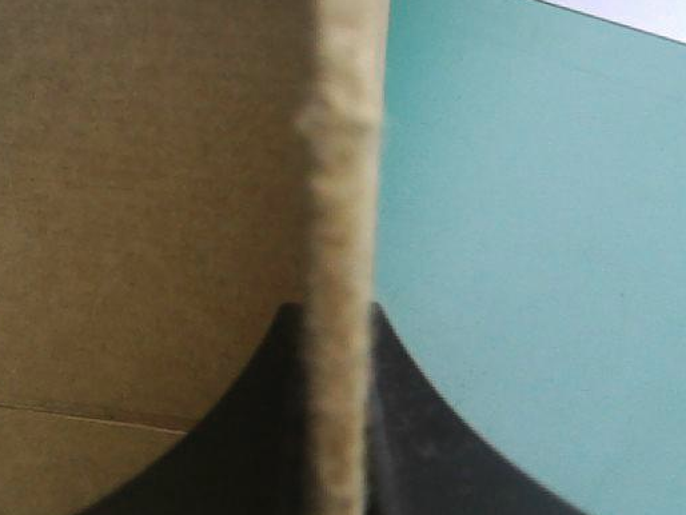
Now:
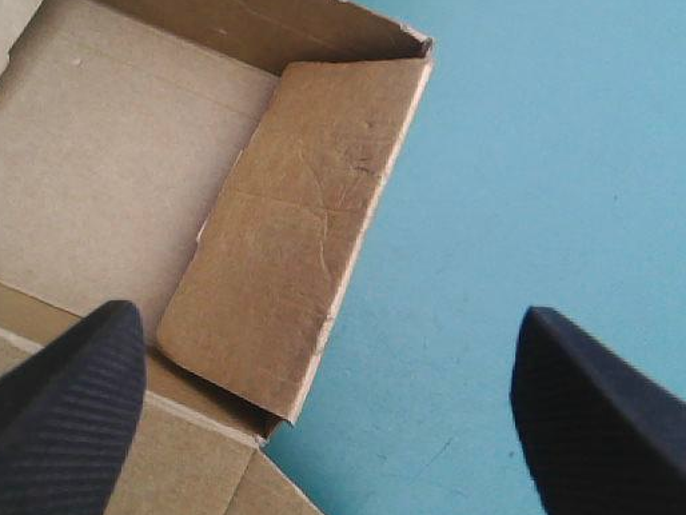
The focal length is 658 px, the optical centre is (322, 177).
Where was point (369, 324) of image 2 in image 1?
hidden
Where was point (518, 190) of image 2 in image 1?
[526, 304]
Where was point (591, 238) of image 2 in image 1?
[613, 340]
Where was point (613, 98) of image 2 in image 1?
[603, 196]
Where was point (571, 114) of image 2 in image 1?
[564, 219]
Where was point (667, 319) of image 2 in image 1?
out of view
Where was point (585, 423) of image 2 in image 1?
on the gripper
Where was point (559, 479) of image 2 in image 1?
on the gripper
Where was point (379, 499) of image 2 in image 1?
out of view
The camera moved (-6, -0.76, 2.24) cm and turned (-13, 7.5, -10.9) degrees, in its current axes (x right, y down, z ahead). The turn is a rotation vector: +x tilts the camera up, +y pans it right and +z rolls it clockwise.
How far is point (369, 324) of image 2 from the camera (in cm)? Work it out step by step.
Match in image 1: hidden, so can't triangulate
Estimated depth ≈ 38.7 cm
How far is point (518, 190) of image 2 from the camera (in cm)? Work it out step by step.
Match in image 1: (526, 304)
Lens distortion: small
With the camera's turn undone = (526, 304) rotated by (13, -7.5, 10.9) degrees = (419, 179)
Disparity in x = 419 − 518 = -99 px
Pixels from centre = 419 − 322 = 97 px
Depth = (focal length × move right − pixels from centre × move ahead) / disparity = (658 × (-6) − 97 × 2.24) / (-99) = (-3948 − 217.28) / (-99) = -4165.28 / (-99) = 42.1 cm
